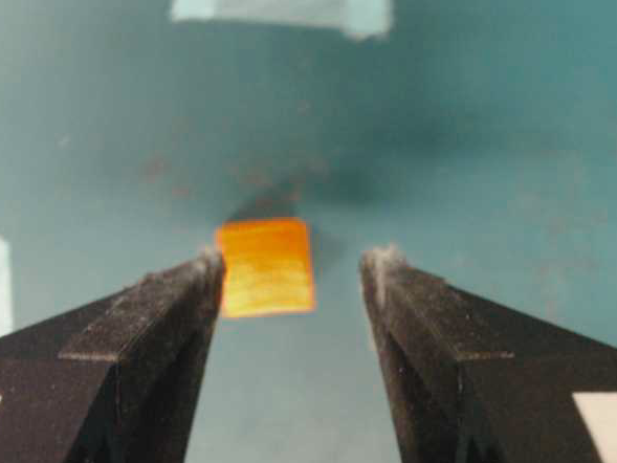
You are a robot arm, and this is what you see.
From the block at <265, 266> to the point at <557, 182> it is 0.102 m.
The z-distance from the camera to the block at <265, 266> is 0.197 m.
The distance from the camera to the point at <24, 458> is 0.077 m.
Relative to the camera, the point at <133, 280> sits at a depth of 0.214 m.
